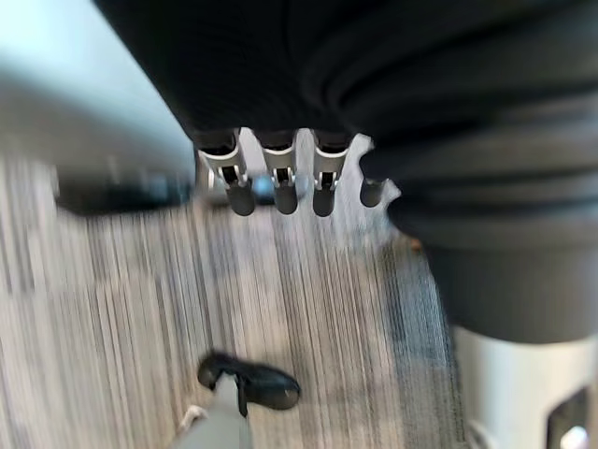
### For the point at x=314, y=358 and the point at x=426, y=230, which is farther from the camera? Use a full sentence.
When the point at x=314, y=358 and the point at x=426, y=230 are compared by camera distance, the farther is the point at x=314, y=358.

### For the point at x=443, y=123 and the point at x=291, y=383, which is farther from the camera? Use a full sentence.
When the point at x=443, y=123 and the point at x=291, y=383 are compared by camera distance, the farther is the point at x=291, y=383.

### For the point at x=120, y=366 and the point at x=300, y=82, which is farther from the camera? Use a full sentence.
When the point at x=120, y=366 and the point at x=300, y=82 are compared by camera distance, the farther is the point at x=120, y=366.

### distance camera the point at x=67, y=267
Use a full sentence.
The camera sees the point at x=67, y=267 at a depth of 614 mm.

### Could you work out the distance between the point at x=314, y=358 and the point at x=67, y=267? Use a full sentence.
The actual distance between the point at x=314, y=358 and the point at x=67, y=267 is close to 571 mm.

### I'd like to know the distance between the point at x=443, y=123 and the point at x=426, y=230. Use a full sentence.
The straight-line distance between the point at x=443, y=123 and the point at x=426, y=230 is 23 mm.

